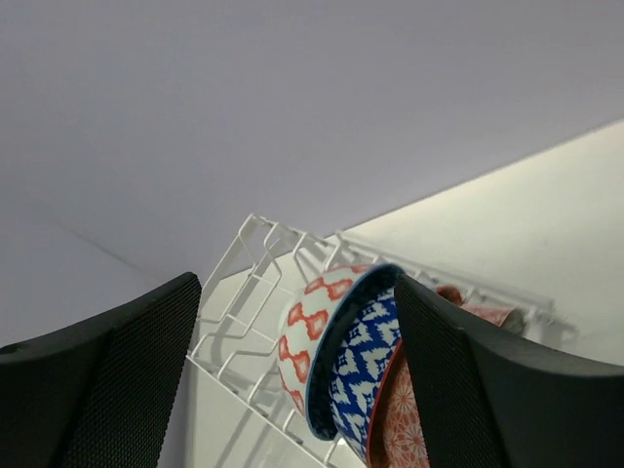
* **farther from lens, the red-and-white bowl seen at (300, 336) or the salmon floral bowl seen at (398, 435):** red-and-white bowl
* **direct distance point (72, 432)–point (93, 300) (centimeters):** 60.2
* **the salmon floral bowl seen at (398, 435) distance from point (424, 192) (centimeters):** 49.4
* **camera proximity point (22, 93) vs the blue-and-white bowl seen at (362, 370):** blue-and-white bowl seen at (362, 370)
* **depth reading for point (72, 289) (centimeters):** 57.1
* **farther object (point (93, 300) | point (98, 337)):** point (93, 300)
